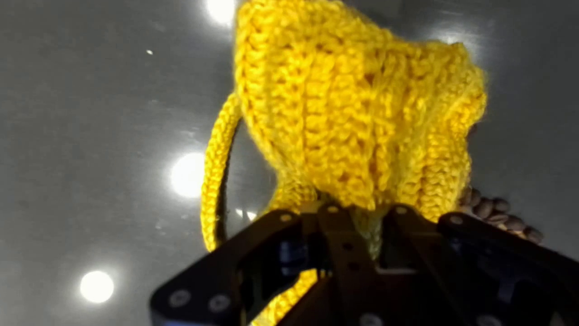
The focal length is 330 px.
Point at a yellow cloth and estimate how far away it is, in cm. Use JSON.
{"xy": [358, 102], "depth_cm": 13.0}
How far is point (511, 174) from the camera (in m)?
0.202
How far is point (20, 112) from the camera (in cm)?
21.5
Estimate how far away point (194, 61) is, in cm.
20.4
